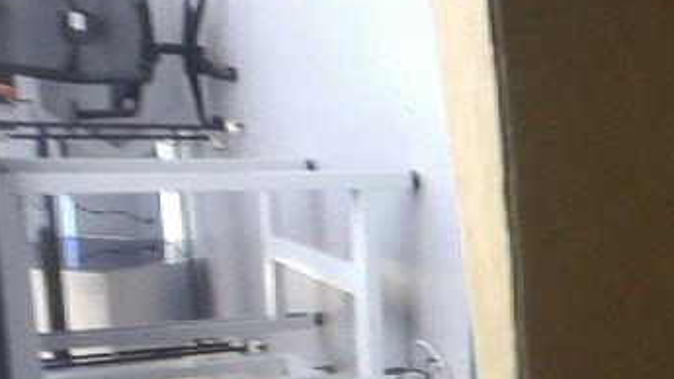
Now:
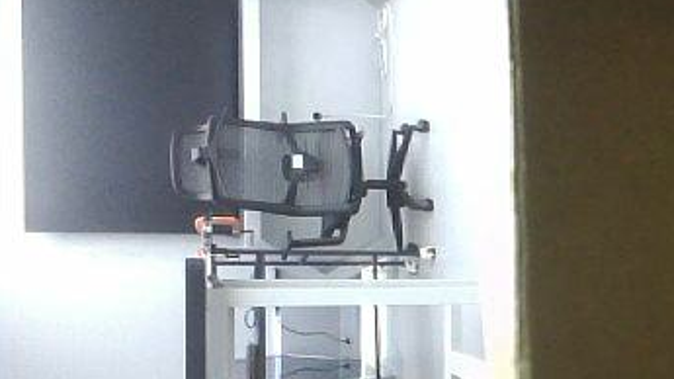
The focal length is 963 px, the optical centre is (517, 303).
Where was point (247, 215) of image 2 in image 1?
[21, 82]
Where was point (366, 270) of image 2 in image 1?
[164, 145]
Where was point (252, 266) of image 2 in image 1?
[34, 140]
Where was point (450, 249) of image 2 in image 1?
[260, 123]
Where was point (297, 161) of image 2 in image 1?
[76, 20]
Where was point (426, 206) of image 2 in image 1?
[229, 75]
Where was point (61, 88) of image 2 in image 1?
out of view
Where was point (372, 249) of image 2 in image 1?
[170, 122]
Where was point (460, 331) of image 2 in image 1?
[280, 217]
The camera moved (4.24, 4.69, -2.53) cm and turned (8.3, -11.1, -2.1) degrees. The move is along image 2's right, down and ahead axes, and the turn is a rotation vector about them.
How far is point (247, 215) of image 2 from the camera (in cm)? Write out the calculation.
Match in image 1: (21, 82)
Lens distortion: small
Corrected for the turn = (21, 82) rotated by (-8.3, 11.1, 2.1) degrees = (251, 223)
Shift in y = 223 - 215 = 8 px, too small to triangulate
Estimated depth ≈ 380.2 cm
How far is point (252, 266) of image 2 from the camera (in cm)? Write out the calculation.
Match in image 1: (34, 140)
Lens distortion: small
Corrected for the turn = (34, 140) rotated by (-8.3, 11.1, 2.1) degrees = (258, 275)
Shift in y = 275 - 266 = 9 px, too small to triangulate
Estimated depth ≈ 377.9 cm
